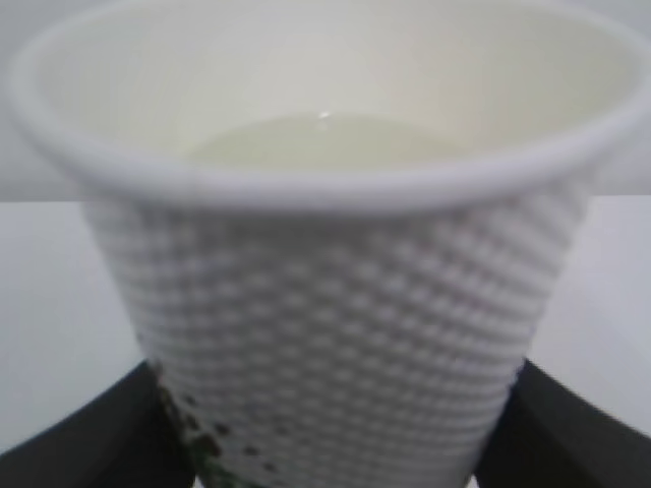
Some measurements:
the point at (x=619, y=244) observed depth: 22.8 centimetres
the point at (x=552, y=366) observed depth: 16.8 centimetres
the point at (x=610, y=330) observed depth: 18.3 centimetres
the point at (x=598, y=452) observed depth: 6.7 centimetres
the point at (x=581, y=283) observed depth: 20.4 centimetres
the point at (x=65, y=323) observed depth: 17.7 centimetres
